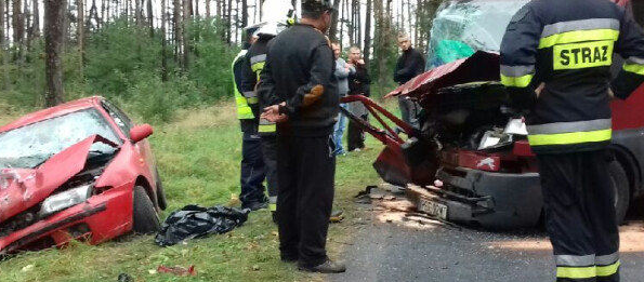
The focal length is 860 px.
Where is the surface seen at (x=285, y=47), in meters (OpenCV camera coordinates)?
(-0.24, -0.62, 5.72)

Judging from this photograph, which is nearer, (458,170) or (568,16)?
(568,16)

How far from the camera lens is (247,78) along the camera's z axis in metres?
7.54

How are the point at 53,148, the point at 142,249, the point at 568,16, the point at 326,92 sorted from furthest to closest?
1. the point at 53,148
2. the point at 142,249
3. the point at 326,92
4. the point at 568,16

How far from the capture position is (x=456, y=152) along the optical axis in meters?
7.30

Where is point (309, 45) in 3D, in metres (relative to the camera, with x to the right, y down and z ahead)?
(-0.08, -0.62, 5.63)

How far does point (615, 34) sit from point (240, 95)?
4239mm

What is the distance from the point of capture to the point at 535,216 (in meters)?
6.90

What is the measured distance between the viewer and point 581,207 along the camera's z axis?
4605 millimetres

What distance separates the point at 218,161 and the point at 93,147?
4701mm

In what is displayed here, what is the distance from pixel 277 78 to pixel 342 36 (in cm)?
4040

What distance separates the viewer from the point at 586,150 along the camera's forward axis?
4.54 m

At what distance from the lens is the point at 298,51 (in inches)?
223

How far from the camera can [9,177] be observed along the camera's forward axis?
742 centimetres

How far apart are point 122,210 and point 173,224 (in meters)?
0.45

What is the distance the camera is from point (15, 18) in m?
37.6

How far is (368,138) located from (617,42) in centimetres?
1105

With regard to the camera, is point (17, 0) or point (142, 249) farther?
point (17, 0)

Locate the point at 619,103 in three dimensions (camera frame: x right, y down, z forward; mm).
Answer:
(2433, -310, 6940)

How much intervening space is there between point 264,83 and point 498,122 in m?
2.38

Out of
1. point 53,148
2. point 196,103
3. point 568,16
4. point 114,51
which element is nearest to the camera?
point 568,16

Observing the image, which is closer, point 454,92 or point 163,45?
point 454,92

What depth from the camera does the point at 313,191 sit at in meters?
5.72
